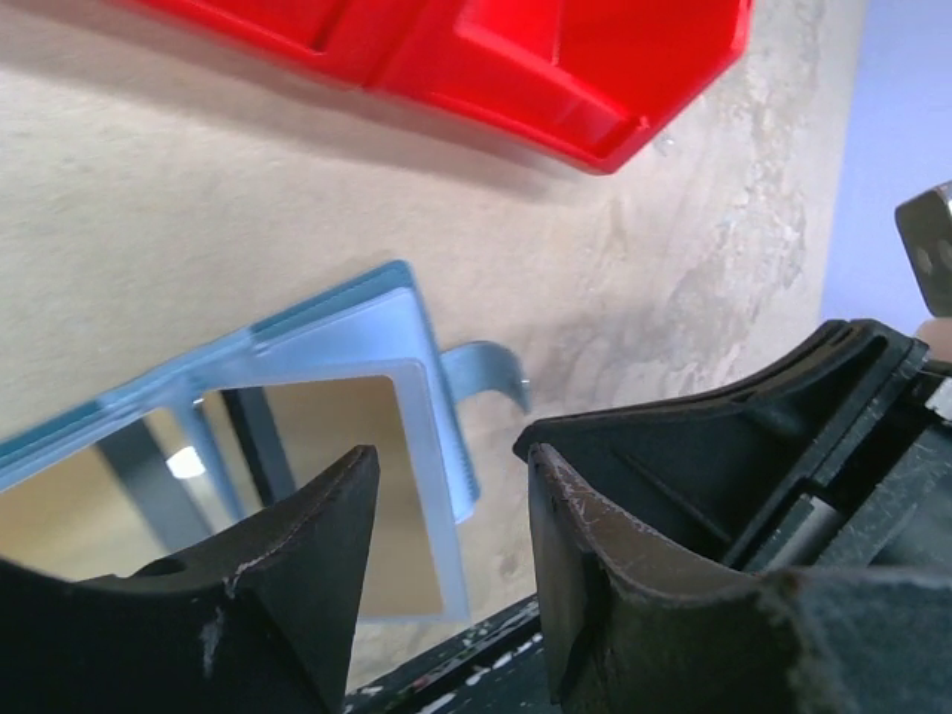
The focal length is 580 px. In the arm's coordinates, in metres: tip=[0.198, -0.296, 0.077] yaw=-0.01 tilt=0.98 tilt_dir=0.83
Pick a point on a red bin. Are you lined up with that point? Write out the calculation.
Red bin: pixel (626, 67)
Where the gripper would land if lowered vertically: (351, 424)
Error right in the picture ≈ 0.107 m
Error up in the picture ≈ 0.123 m
Picture right, in the arm's axes = (cos(yaw), sin(yaw)) = (cos(-0.01), sin(-0.01)) = (1.000, -0.010)
Picture up, in the arm's axes = (-sin(yaw), cos(yaw)) = (0.010, 1.000)
Move = error right * picture right + error up * picture up = 0.107 * (1.000, -0.010) + 0.123 * (0.010, 1.000) = (0.108, 0.122) m
New position = tip + move = (0.198, -0.296) + (0.108, 0.122) = (0.306, -0.174) m
Distance to move = sqrt(0.108^2 + 0.122^2) = 0.163 m
Lined up (within 0.02 m)? 0.163 >= 0.02, so no
